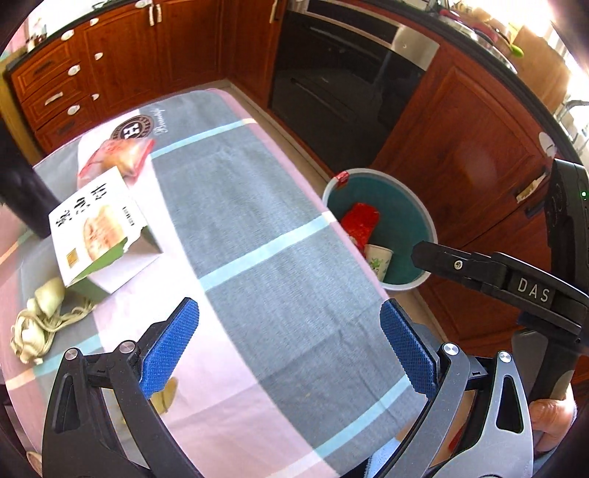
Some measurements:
Input: Looking at this photo, is the surface at (434, 151) farther from the camera than the surface at (277, 155)?
Output: Yep
Input: Looking at this photo, is the surface at (327, 406) farther from the camera than the surface at (228, 427)?
Output: Yep
Input: Looking at this photo, is the surface at (380, 167) farther from the camera than the surface at (161, 115)?
Output: Yep
Input: How far from the camera would you say the surface at (217, 401) is, in centimeters? Reply in plain English.
Output: Its depth is about 15.7 cm.
Input: How far is the surface at (277, 155) located from the surface at (434, 151), in centimeters? Reply in plain English.
Output: I get 40.9 cm.
Input: What is the true 3D distance from the surface at (217, 401) to the surface at (380, 167), in centimeters? Reply in plain English.
Output: Straight line: 67.3 cm.
